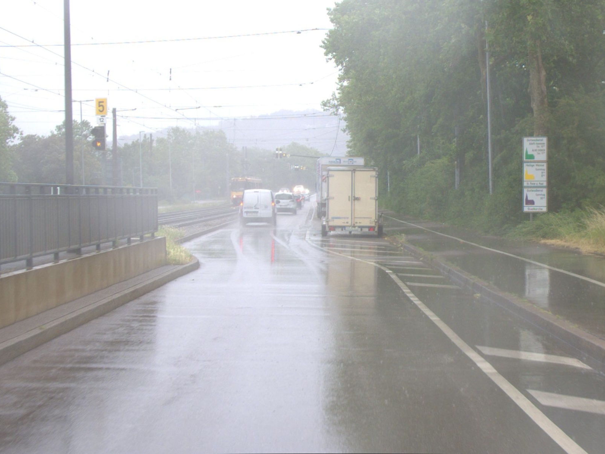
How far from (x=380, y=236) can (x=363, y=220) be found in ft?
2.92

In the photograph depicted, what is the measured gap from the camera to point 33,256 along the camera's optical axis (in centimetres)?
1475

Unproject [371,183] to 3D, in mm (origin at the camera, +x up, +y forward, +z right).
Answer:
(1611, 47919, 2574)

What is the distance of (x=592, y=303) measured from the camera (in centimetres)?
3865

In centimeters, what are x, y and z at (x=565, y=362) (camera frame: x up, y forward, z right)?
(-402, 3860, 786)

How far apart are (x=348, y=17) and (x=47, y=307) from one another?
217 ft

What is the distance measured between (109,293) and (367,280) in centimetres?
3046

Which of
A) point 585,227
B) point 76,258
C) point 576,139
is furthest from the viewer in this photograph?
point 576,139

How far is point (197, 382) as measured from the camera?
34.3ft

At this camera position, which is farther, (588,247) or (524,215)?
(524,215)

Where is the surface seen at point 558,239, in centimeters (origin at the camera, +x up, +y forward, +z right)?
(-35, 3549, 703)

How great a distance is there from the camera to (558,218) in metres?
38.8

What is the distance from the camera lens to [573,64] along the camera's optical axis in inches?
1780

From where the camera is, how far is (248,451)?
7723 mm

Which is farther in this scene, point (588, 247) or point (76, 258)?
point (588, 247)

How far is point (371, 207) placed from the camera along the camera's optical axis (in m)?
48.0

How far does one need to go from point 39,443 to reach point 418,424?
2500 mm

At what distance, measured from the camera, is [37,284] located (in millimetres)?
14321

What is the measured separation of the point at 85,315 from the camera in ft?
48.5

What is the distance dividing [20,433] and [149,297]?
34.7 feet

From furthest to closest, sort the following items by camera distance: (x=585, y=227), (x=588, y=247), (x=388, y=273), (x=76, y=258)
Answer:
1. (x=388, y=273)
2. (x=585, y=227)
3. (x=588, y=247)
4. (x=76, y=258)

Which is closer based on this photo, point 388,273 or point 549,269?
point 549,269

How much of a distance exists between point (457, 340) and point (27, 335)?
90.3ft
